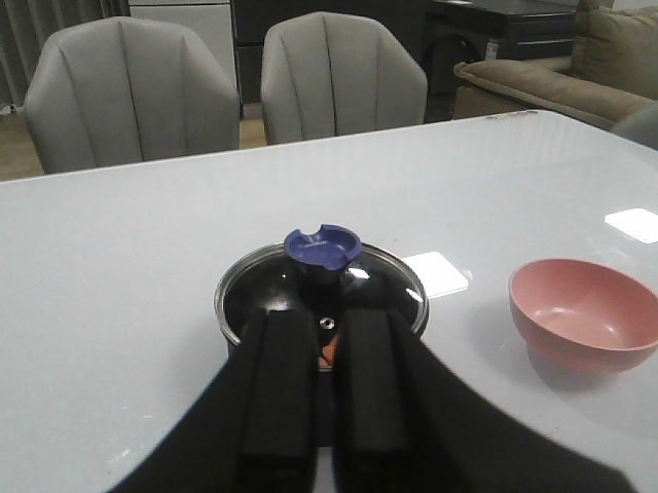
For this photo, is pixel (461, 346) or pixel (57, 115) closer to the camera? Tell me briefly.
Answer:
Between pixel (57, 115) and pixel (461, 346), the nearer to the camera turns out to be pixel (461, 346).
How much distance separates the camera from pixel (458, 477) (m)? Tell me briefly.
Answer:
Measured from the camera, pixel (458, 477) is 0.06 m away.
I'm wondering how far pixel (57, 115) is from pixel (208, 328). Use m. Tell me briefly.
Answer:
Pixel (57, 115) lies at a distance from pixel (208, 328) of about 0.88 m.
Please tell me the depth of pixel (208, 328) as seen from the camera. Use m. Tell me briefly.
Answer:
Pixel (208, 328) is at a depth of 0.51 m.
Is the separation between pixel (642, 26) and the camera under 0.97 m?
Answer:
No.
